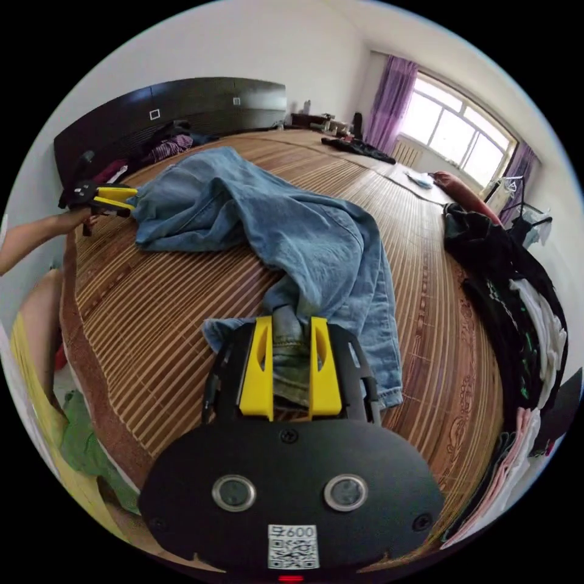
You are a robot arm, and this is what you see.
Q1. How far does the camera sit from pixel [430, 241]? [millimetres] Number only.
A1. 356

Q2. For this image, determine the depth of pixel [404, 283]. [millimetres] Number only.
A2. 264

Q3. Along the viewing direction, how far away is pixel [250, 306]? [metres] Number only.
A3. 0.211

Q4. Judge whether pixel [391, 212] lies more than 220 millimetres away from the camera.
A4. yes

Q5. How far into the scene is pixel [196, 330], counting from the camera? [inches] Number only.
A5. 7.3

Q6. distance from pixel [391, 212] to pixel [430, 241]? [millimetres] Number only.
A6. 139

